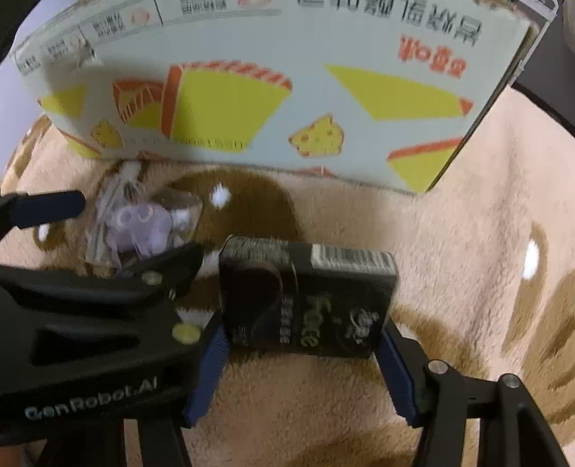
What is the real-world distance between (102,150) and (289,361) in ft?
0.576

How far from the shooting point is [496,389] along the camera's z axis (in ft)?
0.180

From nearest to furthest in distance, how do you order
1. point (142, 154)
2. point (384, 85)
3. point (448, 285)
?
point (384, 85)
point (448, 285)
point (142, 154)

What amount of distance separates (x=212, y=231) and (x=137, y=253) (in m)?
0.047

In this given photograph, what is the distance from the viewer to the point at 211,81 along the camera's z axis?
3.59 inches

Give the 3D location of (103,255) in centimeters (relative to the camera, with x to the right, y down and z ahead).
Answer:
(-11.2, 1.2, 13.5)

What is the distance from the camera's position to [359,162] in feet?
0.402

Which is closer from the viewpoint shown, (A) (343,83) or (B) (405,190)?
(A) (343,83)

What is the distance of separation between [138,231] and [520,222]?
241mm

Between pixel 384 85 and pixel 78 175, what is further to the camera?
pixel 78 175

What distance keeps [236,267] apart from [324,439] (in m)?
0.096

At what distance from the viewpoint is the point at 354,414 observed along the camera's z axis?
0.105 metres

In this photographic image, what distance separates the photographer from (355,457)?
0.096 metres

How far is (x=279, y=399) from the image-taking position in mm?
110

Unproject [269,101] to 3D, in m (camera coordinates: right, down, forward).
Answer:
(-0.007, -0.053, 0.098)

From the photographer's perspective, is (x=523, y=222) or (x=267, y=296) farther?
(x=523, y=222)

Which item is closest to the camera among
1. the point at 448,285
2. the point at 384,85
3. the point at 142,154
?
the point at 384,85

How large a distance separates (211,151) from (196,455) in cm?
16.4

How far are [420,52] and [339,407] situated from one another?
148 mm

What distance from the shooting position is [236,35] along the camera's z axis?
70 mm

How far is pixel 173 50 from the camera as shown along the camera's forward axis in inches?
3.02

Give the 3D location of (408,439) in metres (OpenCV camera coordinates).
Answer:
(0.061, 0.105, 0.097)

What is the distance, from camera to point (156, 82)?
0.093 metres
